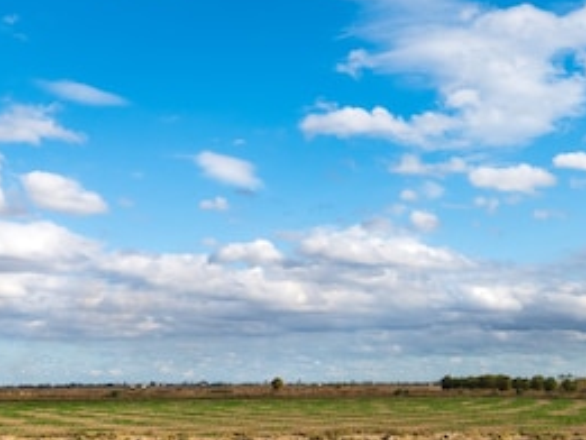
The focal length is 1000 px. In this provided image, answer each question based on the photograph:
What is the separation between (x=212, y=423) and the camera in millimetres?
78339

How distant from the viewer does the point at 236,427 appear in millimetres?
70898

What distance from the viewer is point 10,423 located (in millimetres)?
77530

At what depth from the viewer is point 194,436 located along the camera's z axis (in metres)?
55.8

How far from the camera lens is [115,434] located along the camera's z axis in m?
58.2
